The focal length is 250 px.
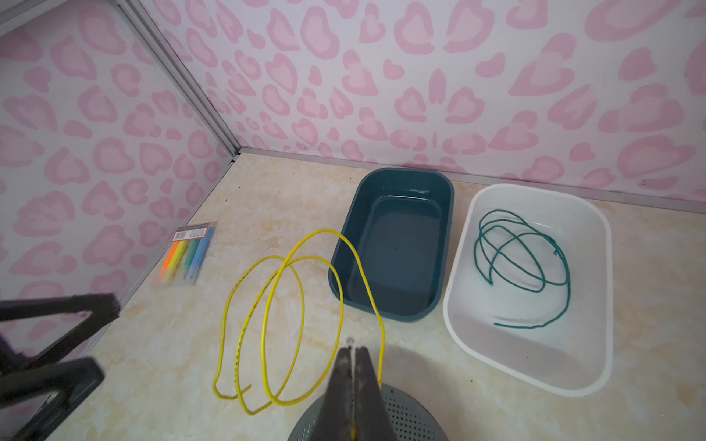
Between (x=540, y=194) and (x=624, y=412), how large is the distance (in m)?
0.252

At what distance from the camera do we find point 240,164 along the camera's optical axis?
2.265ft

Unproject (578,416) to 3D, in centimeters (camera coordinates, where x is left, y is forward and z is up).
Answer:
(-25.7, 27.7, -20.6)

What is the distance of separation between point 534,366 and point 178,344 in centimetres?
55.9

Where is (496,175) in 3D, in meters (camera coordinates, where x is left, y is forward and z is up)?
(-0.285, 0.485, 0.085)

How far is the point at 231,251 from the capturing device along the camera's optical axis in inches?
20.87

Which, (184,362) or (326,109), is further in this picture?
(326,109)

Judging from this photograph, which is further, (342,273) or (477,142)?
(477,142)

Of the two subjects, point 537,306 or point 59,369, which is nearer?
point 59,369

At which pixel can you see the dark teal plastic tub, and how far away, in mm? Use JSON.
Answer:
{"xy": [397, 247], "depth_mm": 435}

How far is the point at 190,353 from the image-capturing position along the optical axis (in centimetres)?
43.1

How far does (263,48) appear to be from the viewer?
472mm

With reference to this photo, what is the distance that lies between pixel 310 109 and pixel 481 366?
53.2 cm

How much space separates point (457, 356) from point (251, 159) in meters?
0.645

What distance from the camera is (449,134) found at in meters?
0.458

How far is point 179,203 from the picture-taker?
67.0 cm

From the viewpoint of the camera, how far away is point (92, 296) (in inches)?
7.09

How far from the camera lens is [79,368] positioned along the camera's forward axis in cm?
12.1
